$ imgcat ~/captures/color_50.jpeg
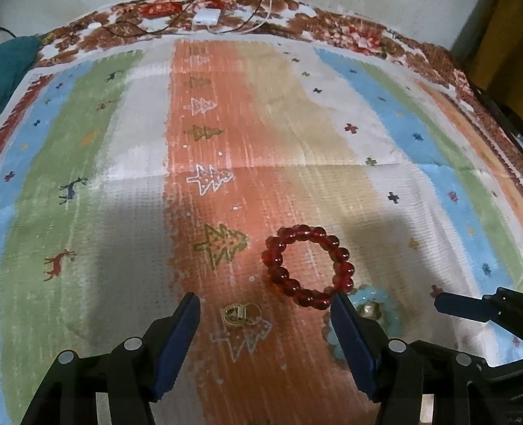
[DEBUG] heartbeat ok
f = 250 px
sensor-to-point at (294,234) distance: 19.9 cm
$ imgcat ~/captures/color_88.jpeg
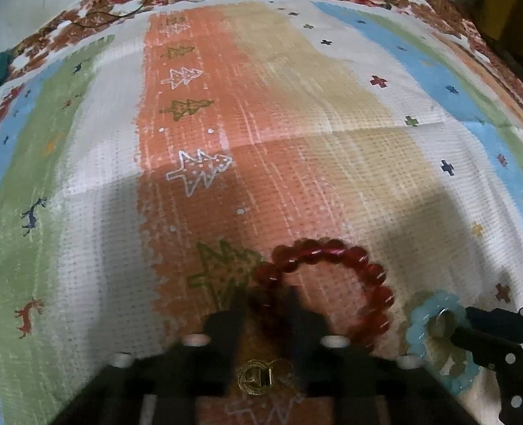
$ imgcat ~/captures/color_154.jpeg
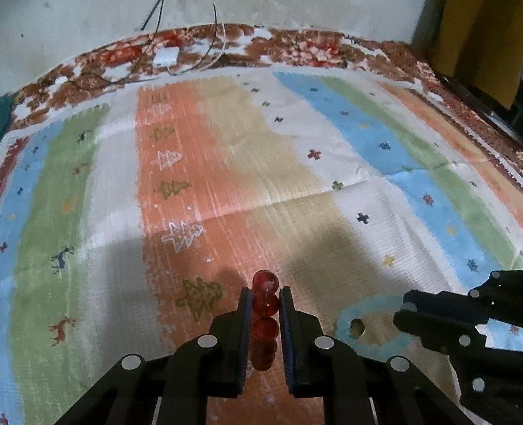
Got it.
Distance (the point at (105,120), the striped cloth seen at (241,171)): 30.3 cm
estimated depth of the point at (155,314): 18.1 cm
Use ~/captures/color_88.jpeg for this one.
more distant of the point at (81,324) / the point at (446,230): the point at (446,230)
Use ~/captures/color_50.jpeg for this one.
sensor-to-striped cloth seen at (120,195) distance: 19.7 cm
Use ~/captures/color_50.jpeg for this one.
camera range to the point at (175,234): 18.7 cm
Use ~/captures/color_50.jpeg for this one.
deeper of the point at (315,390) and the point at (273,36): the point at (273,36)
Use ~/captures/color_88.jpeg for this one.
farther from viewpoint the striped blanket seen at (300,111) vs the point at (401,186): the striped blanket seen at (300,111)
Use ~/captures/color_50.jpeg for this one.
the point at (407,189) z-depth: 26.2 cm
